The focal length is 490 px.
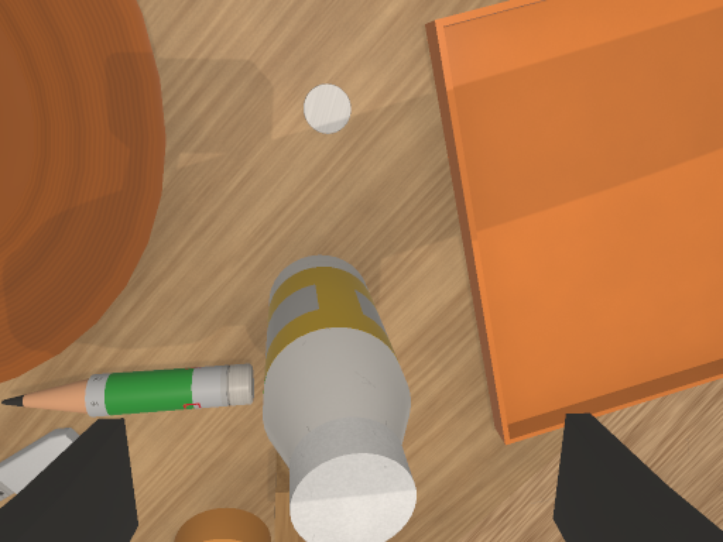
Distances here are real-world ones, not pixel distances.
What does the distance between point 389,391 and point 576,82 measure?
6.00 inches

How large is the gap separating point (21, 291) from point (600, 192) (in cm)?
24.5

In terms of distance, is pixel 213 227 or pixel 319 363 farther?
pixel 213 227

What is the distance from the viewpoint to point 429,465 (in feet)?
0.876

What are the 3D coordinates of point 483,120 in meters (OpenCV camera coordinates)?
(0.050, -0.062, 0.202)

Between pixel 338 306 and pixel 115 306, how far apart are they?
10.7 centimetres

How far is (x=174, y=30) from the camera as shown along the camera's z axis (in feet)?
0.582

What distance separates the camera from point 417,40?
19.1cm

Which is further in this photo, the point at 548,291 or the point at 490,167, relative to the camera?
the point at 548,291

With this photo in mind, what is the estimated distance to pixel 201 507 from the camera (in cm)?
25.4

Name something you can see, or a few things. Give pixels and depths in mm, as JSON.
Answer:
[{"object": "marker", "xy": [147, 391], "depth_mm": 208}, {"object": "coin", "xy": [326, 109], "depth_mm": 193}, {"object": "tray", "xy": [588, 198], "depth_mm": 222}, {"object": "bottle", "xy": [336, 405], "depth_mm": 127}, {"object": "plug", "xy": [33, 460], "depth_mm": 221}]

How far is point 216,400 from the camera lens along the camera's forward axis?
21.3 cm

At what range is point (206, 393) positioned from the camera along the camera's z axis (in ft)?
0.693

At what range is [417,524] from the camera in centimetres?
28.1

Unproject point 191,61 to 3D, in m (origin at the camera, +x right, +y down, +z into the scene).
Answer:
(-0.063, -0.077, 0.182)

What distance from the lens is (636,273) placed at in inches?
9.44

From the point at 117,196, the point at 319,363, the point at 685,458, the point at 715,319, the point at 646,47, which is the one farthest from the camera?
the point at 685,458

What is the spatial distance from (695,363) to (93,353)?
0.302m
